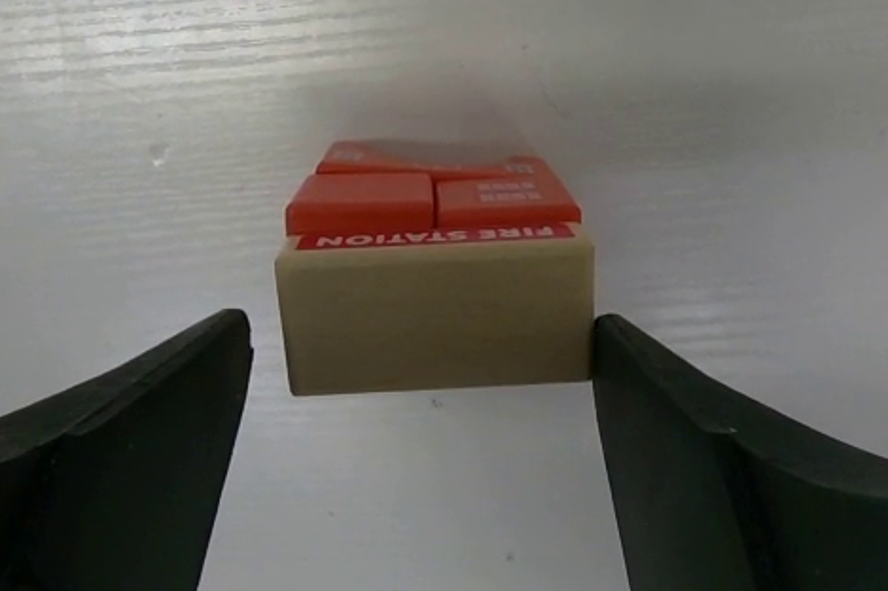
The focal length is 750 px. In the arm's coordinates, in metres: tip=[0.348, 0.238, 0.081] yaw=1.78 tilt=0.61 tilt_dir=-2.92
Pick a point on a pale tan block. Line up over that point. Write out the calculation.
Pale tan block: at (432, 311)
Spot straight below the gripper: (417, 330)
Gap right in the picture: about 0.004 m
Gap up in the picture: about 0.007 m
Picture right, in the arm's axes = (cos(yaw), sin(yaw)) = (cos(1.78), sin(1.78)) = (-0.208, 0.978)
Picture up, in the arm's axes = (-sin(yaw), cos(yaw)) = (-0.978, -0.208)
Move = gap right * picture right + gap up * picture up = 0.004 * (-0.208, 0.978) + 0.007 * (-0.978, -0.208) = (-0.008, 0.002) m
Target = tip + move = (0.348, 0.238) + (-0.008, 0.002) = (0.340, 0.240) m
Length of the move = sqrt((-0.008)^2 + 0.002^2) = 0.008 m
Lined up to begin with (within 0.02 m)? 0.008 < 0.02, so yes
